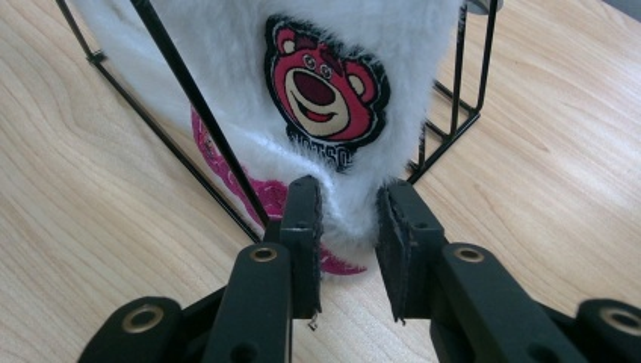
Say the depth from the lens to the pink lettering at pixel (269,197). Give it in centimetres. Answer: about 11 centimetres
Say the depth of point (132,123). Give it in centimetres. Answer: about 19 centimetres
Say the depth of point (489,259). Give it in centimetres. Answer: about 6 centimetres
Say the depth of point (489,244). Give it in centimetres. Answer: about 18 centimetres
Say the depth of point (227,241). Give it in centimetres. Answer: about 17 centimetres
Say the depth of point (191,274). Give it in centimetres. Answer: about 16 centimetres
